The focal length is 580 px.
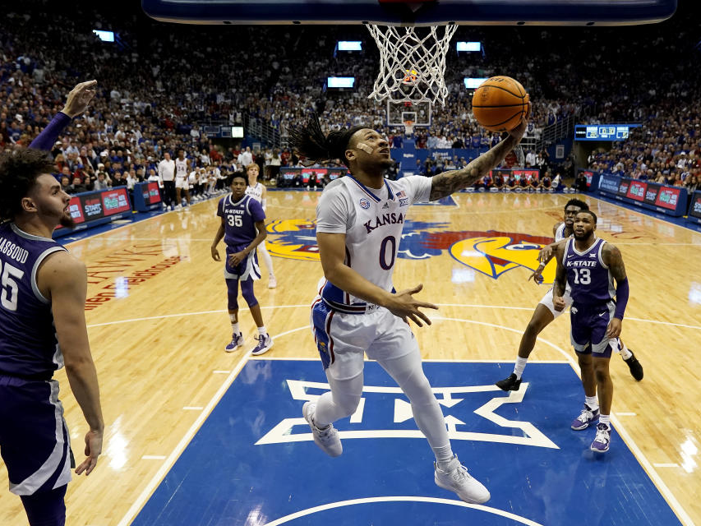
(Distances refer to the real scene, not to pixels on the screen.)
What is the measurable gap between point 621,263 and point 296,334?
4028 mm

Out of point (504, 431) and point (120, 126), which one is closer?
point (504, 431)

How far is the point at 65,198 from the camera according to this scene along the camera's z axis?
2696 mm

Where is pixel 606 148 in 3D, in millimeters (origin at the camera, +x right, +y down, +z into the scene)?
(15221, -6805, 33849)

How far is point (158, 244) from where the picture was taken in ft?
43.7

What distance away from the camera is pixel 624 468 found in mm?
4231

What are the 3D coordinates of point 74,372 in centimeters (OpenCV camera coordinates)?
(-115, 46, 244)

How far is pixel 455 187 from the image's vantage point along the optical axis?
341 centimetres

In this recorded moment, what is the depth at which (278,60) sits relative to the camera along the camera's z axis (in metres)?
37.2

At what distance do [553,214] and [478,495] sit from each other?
52.0 ft

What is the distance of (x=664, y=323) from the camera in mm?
7583

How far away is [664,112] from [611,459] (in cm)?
2988

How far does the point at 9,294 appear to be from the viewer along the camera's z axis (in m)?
2.48

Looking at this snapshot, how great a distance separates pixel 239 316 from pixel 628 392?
4969 millimetres

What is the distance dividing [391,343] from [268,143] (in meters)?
30.7

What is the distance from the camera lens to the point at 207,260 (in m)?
11.8

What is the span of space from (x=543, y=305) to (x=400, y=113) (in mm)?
26460

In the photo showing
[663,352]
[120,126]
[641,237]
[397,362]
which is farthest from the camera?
[120,126]

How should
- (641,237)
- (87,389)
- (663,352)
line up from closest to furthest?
(87,389) < (663,352) < (641,237)

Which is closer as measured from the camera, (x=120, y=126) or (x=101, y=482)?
(x=101, y=482)

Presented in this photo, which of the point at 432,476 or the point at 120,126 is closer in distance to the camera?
the point at 432,476

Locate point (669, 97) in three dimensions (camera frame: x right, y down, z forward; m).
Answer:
(16.93, -8.79, 30.19)

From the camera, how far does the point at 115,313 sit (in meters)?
8.24
